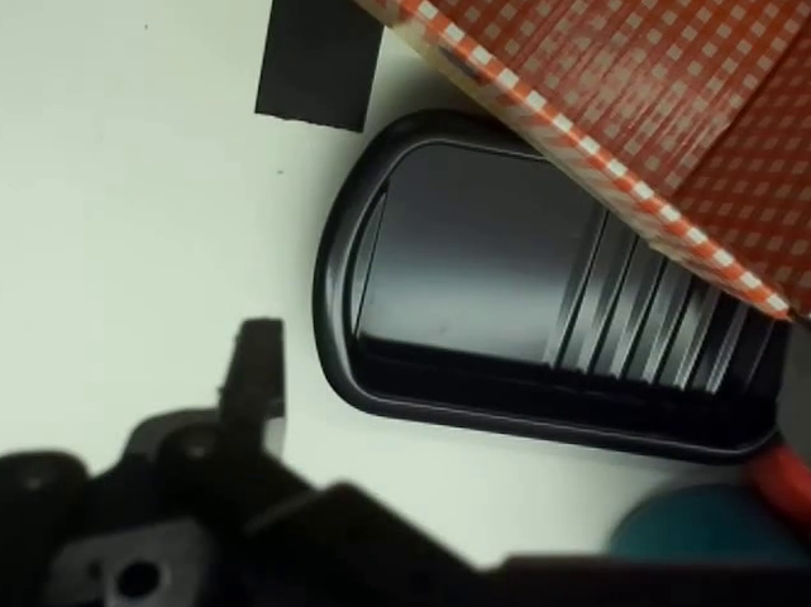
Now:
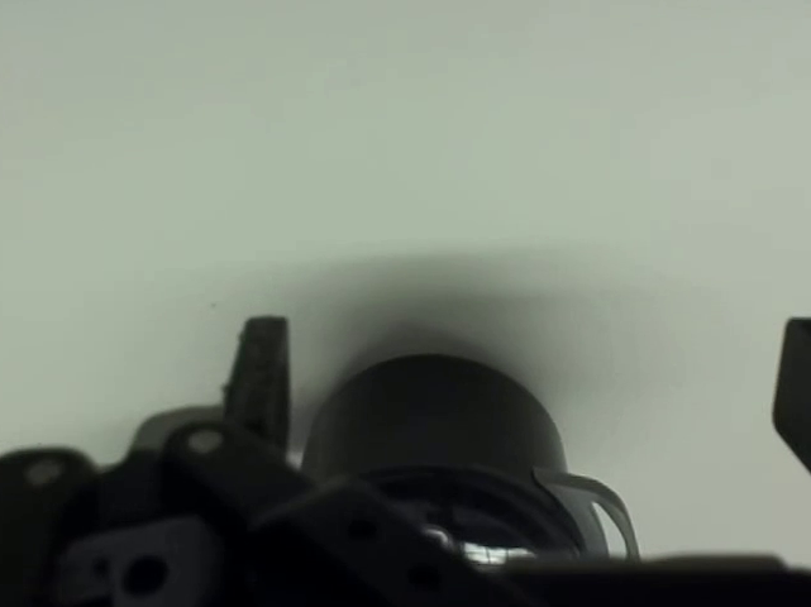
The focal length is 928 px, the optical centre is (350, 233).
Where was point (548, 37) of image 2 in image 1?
hidden
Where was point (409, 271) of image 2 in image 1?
hidden
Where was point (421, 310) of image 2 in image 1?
hidden
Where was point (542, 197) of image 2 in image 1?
hidden
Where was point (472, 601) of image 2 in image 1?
on the gripper
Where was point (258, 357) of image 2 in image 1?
on the gripper
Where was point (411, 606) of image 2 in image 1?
on the gripper
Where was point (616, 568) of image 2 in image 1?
on the gripper
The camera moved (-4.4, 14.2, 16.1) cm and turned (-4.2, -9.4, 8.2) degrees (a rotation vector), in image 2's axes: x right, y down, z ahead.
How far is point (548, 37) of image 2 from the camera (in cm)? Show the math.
Match in image 1: hidden, so can't triangulate
Depth by eye ≈ 33.1 cm
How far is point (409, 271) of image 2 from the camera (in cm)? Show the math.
Match in image 1: hidden, so can't triangulate
Depth by eye ≈ 37.6 cm
